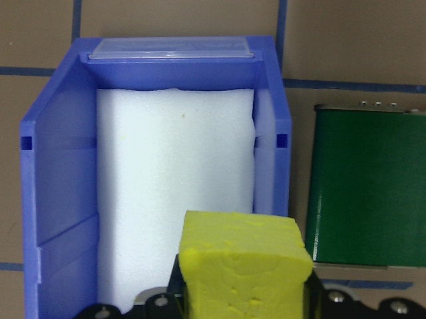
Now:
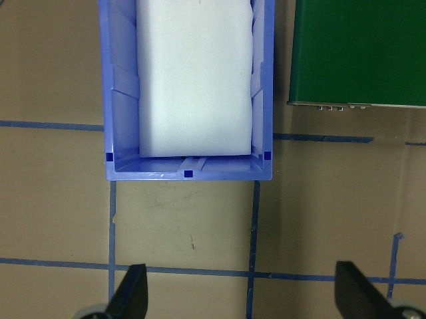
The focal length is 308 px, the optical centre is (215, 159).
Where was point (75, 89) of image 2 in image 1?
[17, 216]
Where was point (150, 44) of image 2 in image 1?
[114, 170]
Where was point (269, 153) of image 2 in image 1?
out of view
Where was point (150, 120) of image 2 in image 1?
[114, 271]
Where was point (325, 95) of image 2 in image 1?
[356, 255]
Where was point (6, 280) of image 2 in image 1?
out of view
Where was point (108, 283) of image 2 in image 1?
out of view
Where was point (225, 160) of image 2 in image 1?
out of view
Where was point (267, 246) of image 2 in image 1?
out of view
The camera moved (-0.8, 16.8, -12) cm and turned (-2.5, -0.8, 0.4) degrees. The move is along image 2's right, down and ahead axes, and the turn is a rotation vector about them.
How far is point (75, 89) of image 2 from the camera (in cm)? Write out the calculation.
Same point in image 1: (17, 216)
Lens distortion: small
Without the rotation = (17, 216) rotated by (2.5, 0.8, -0.4) degrees = (25, 203)
Disparity in y = 203 - 89 = 114 px
Pixels from centre = 203 - 159 = 44 px
Depth = (focal length · move down - pixels from centre · move ahead) / disparity = (308 · 16.8 - 44 · (-12)) / 114 = (5174.4 - (-528)) / 114 = 5702.4 / 114 = 50.0 cm
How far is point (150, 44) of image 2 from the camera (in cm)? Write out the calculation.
Same point in image 1: (114, 170)
Lens distortion: small
Without the rotation = (114, 170) rotated by (2.5, 0.8, -0.4) degrees = (119, 157)
Disparity in y = 157 - 44 = 113 px
Pixels from centre = 157 - 159 = -2 px
Depth = (focal length · move down - pixels from centre · move ahead) / disparity = (308 · 16.8 - (-2) · (-12)) / 113 = (5174.4 - 24) / 113 = 5150.4 / 113 = 45.6 cm
